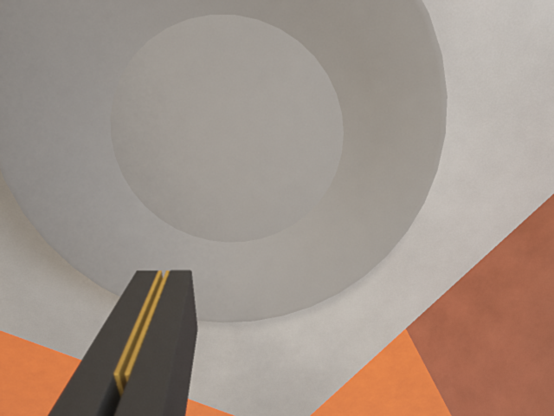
Q1. Say whether the plate @ (222, 139) is located less than 10 centimeters from the camera that shot this. Reply YES or NO.
A1. NO

Q2. Based on this photo, what's the distance between the plate @ (222, 139) and the surface at (8, 220), in cm?
A2. 13.2 centimeters

Q3. Is the surface at (394, 120) nearer to the point the photo was taken from than the surface at (449, 315)? Reply YES or NO.
A3. YES

